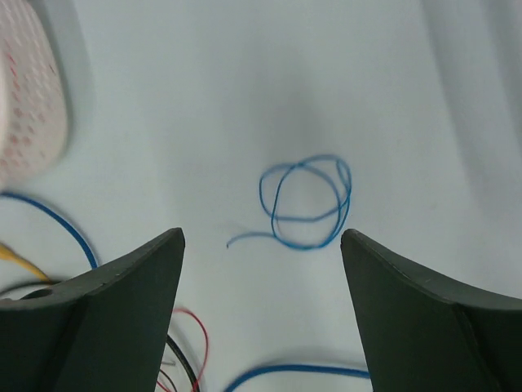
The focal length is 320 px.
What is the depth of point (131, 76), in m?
0.317
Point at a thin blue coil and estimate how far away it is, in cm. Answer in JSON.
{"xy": [305, 165], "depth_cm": 28.1}
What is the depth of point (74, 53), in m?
0.332
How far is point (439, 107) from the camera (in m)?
0.250
